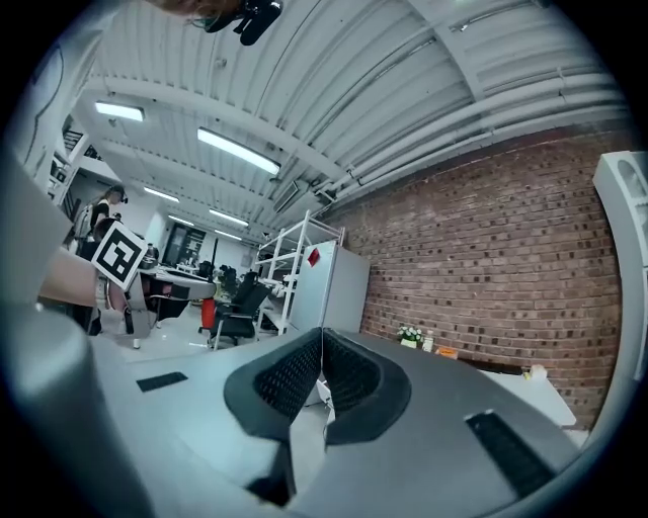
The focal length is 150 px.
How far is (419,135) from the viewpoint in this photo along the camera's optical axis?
102.0 cm

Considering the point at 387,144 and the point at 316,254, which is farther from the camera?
the point at 387,144

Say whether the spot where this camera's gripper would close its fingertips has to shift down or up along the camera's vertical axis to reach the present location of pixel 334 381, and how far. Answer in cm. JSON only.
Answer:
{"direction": "down", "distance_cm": 3.5}

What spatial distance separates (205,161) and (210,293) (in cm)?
354.5

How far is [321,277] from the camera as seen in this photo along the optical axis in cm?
129.3

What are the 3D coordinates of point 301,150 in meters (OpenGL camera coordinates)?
(-0.313, 1.386, -1.760)

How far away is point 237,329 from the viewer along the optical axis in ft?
4.702

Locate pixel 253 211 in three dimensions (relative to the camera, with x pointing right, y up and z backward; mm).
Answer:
(-2049, 1270, -4075)

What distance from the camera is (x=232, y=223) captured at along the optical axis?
4.333 meters

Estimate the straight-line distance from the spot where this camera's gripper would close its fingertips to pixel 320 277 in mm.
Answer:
1209

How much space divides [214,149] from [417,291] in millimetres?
3546

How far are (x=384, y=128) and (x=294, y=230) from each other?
67.26 inches

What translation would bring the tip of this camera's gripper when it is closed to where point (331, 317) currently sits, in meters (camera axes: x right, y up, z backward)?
(0.061, -0.460, -1.130)

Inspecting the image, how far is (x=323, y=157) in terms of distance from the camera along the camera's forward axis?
1.935 m

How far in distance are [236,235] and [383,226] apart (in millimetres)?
4634

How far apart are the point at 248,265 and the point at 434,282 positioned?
5.141 m

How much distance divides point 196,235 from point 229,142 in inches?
175.79

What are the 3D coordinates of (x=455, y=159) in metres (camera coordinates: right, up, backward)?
(1.274, 0.952, -1.083)

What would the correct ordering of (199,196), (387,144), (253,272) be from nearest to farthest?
1. (387,144)
2. (253,272)
3. (199,196)

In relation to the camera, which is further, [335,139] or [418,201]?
[335,139]

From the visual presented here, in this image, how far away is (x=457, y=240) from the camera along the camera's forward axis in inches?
39.04

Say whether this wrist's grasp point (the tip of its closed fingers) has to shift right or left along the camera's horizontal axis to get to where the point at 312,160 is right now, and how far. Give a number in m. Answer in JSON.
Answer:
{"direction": "left", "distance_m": 0.165}

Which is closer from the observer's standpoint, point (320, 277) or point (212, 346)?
point (320, 277)

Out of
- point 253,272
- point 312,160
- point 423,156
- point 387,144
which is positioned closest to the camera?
point 423,156

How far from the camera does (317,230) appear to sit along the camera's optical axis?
1977 mm

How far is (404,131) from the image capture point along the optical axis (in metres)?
1.328

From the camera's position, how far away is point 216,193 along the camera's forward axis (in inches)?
134.26
